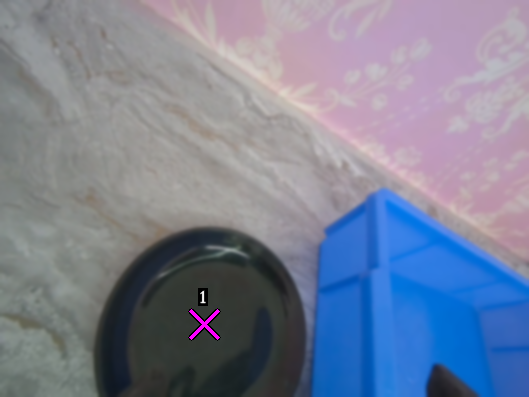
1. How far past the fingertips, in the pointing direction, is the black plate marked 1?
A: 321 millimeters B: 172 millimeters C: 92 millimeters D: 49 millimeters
C
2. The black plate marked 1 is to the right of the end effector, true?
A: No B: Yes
A
